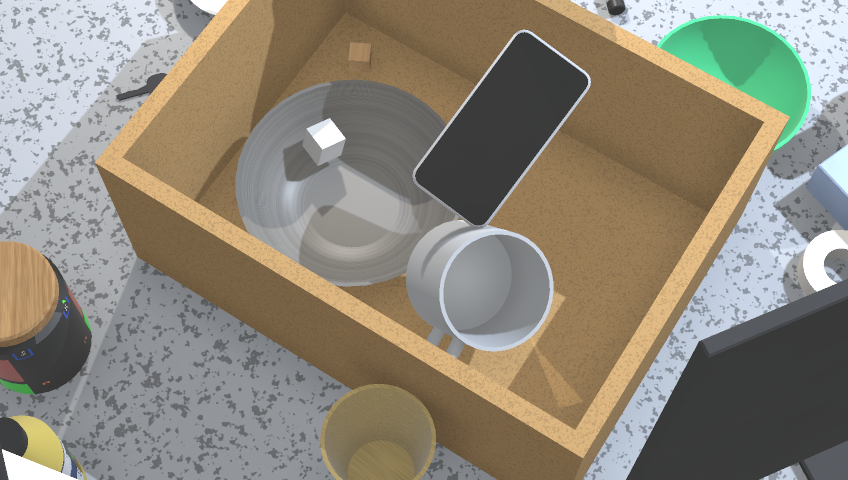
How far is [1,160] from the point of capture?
1.211 metres

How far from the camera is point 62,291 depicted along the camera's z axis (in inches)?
41.55

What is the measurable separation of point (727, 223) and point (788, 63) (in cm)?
24.0

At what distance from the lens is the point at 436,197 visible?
1.060 m

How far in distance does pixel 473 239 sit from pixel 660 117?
0.189 meters

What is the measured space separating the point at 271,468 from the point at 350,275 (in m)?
0.164

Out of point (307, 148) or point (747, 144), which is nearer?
point (747, 144)

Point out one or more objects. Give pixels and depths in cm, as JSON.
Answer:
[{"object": "block", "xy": [360, 57], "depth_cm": 122.9}]

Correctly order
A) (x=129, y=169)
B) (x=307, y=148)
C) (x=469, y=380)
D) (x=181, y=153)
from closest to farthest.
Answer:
(x=469, y=380)
(x=129, y=169)
(x=181, y=153)
(x=307, y=148)

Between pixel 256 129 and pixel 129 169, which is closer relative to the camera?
pixel 129 169

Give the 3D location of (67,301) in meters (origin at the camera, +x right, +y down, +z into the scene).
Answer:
(-0.263, 0.045, 1.061)

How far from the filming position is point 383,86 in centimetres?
118.0

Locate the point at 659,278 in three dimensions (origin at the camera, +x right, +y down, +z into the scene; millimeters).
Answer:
(191, 31, 1167)

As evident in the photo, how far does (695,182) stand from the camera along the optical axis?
3.815 ft

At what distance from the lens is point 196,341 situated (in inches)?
45.13

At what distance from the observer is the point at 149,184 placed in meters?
1.014

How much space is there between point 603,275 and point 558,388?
104 mm

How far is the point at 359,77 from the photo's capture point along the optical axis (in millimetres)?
1242
